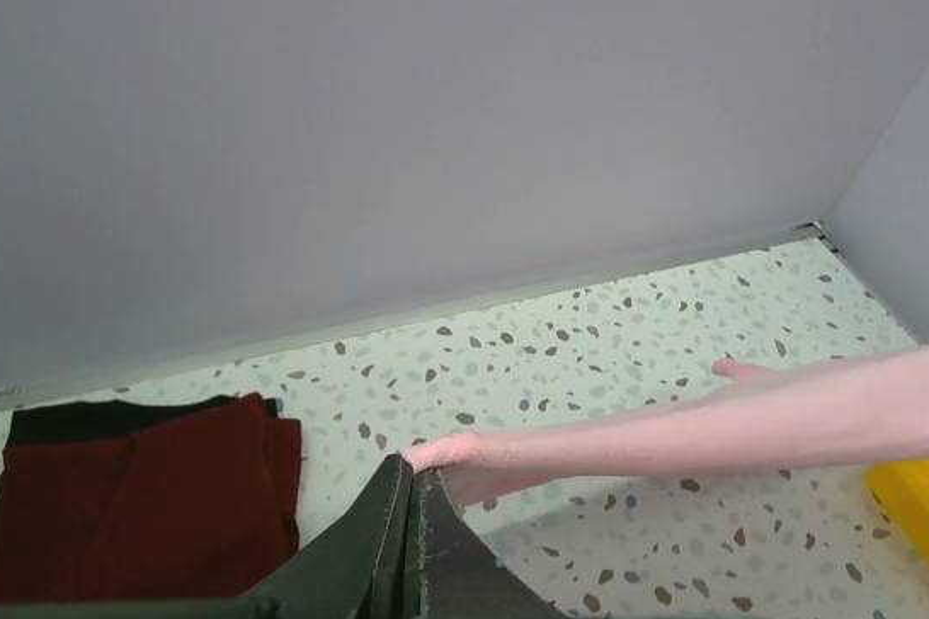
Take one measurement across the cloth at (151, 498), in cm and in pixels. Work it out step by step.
Real size ~ 25.3 cm
Endpoints: (3, 503), (295, 495)
Size in the image = sqrt((295 - 3)**2 + (503 - 495)**2) = 292 px
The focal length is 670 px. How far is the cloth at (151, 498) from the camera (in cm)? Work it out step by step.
Depth = focal length * real size / size in the image = 670 * 25.3 / 292 = 58.1 cm
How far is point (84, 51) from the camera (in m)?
0.504
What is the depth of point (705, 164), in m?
0.821
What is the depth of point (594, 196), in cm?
80.3
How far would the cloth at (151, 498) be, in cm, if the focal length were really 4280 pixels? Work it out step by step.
Depth = focal length * real size / size in the image = 4280 * 25.3 / 292 = 370.8 cm
